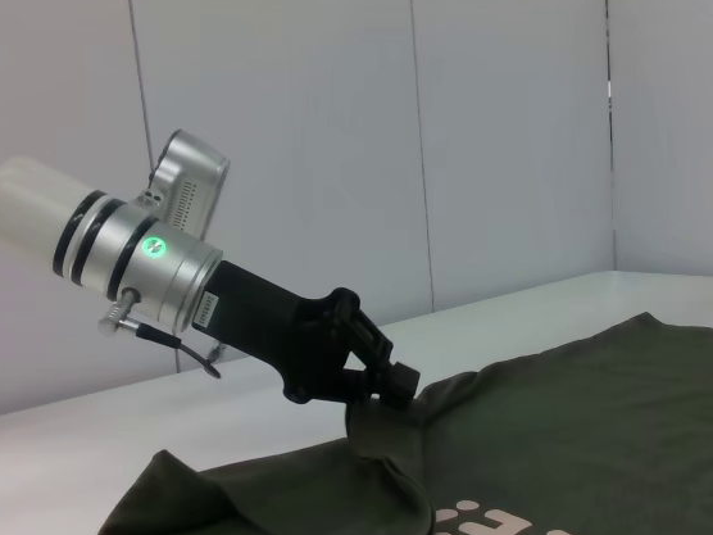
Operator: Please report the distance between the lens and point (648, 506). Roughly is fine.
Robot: Roughly 17 inches
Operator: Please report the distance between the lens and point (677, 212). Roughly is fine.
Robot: Roughly 47 inches
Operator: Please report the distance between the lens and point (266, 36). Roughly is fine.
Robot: Roughly 37 inches
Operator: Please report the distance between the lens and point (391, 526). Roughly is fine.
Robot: Roughly 17 inches
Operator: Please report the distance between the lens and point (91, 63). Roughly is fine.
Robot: Roughly 33 inches
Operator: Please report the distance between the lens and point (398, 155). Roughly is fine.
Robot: Roughly 42 inches
